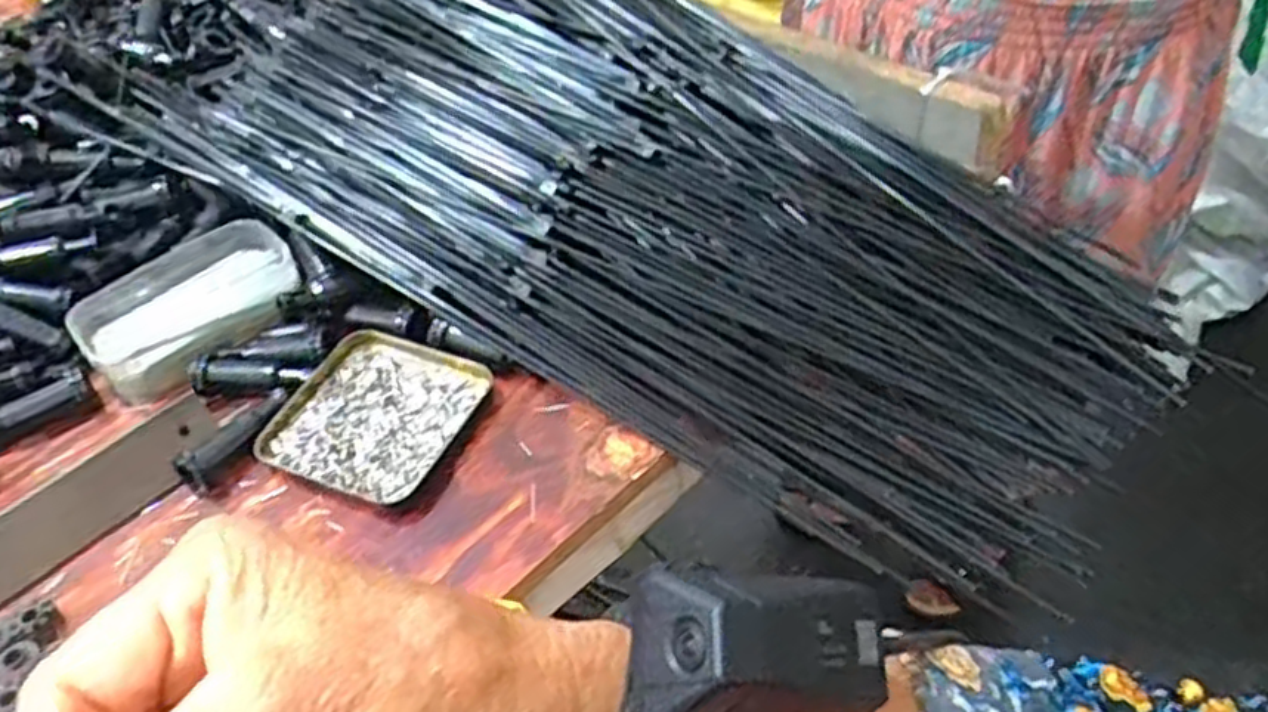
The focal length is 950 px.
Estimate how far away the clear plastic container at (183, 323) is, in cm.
55.0
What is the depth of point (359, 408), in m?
0.496
